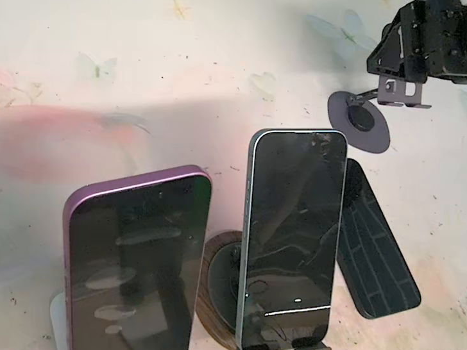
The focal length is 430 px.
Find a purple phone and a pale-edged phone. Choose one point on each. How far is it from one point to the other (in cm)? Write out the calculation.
Purple phone: at (136, 220), depth ≈ 19.2 cm
Pale-edged phone: at (294, 170), depth ≈ 27.7 cm
Offset across the image ≈ 9.3 cm
Depth offset = 27.7 - 19.2 = 8.5 cm
Total distance = √(offset across the image² + depth offset²) = √(9.3² + 8.5²) = 12.6 cm
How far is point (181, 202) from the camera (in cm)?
20.0
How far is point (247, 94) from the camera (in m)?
0.481
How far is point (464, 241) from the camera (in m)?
0.464
